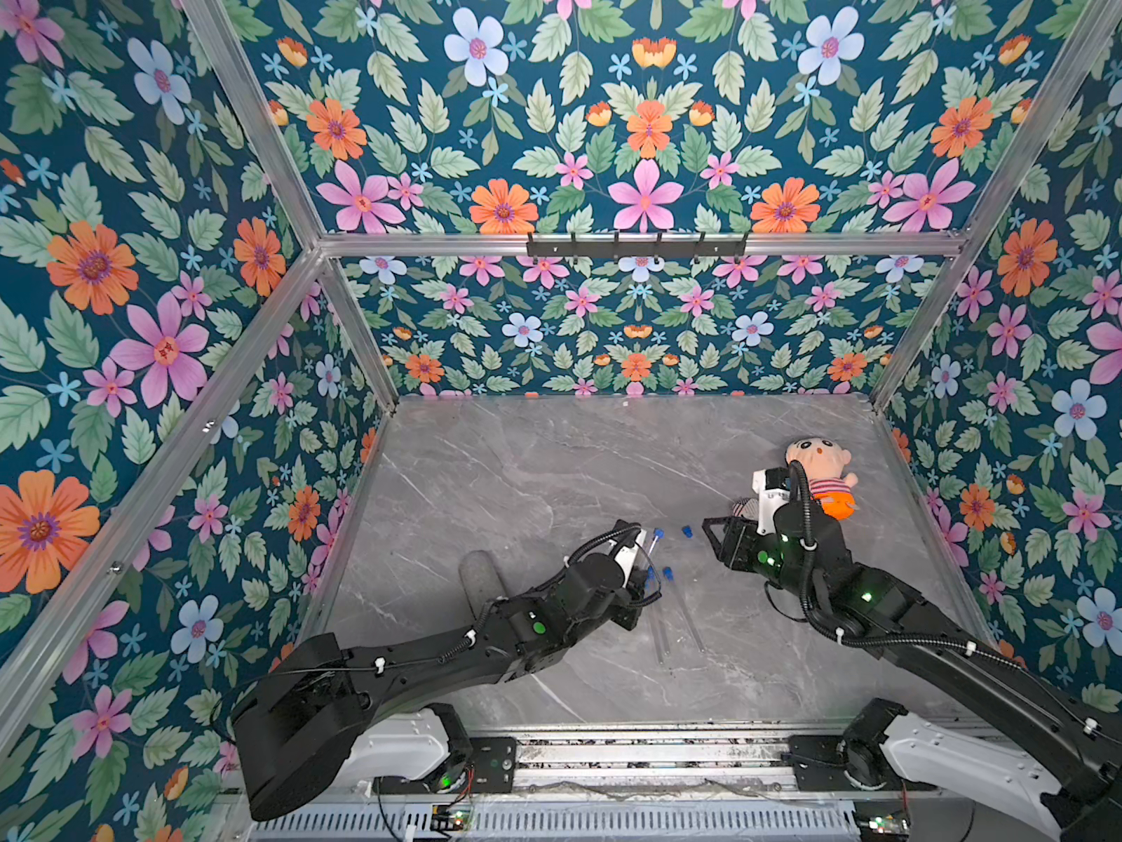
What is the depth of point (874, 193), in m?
0.898
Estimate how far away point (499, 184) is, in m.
0.879
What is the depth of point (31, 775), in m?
0.503
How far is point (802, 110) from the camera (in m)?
0.793
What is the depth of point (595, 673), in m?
0.840
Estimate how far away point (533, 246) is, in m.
0.932
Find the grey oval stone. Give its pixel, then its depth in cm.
(481, 579), 91.0 cm
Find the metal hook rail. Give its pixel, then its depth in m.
(574, 249), 0.942 m
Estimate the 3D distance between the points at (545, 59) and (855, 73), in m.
0.454
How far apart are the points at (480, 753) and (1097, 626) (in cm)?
90.7
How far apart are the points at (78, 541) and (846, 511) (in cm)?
110.8
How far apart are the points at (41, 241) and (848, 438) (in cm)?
129.5
